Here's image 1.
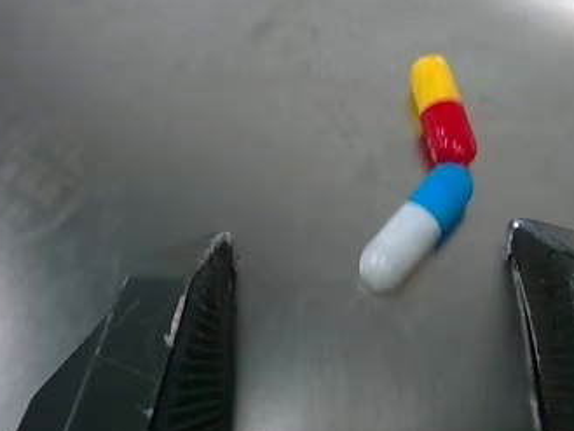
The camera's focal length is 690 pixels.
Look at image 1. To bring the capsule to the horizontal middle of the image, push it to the left.
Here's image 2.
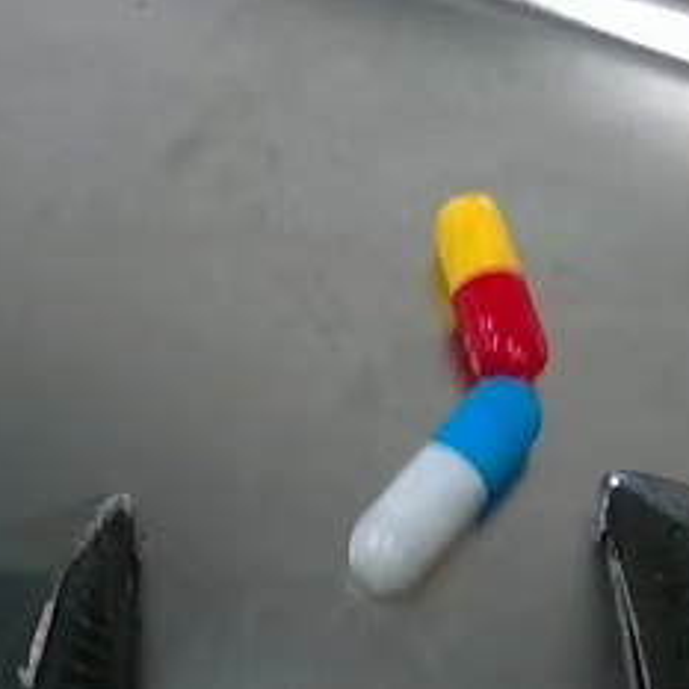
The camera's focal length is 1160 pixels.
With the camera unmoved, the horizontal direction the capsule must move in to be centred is left.
